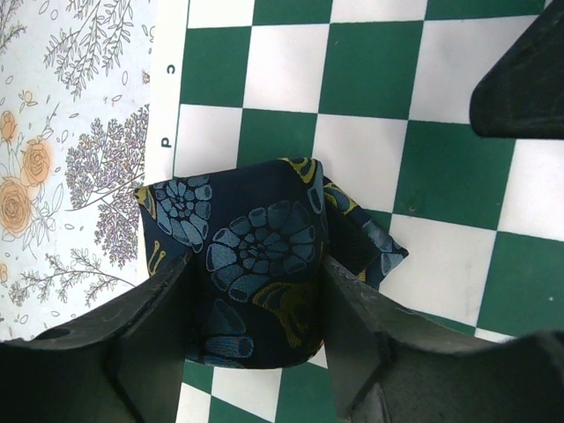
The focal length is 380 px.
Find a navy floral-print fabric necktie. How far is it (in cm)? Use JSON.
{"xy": [263, 216], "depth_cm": 11.9}
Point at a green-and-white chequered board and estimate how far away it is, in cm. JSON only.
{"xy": [330, 79], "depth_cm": 16.0}
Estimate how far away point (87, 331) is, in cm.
7.4
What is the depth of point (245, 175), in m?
0.119
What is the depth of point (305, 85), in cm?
16.5
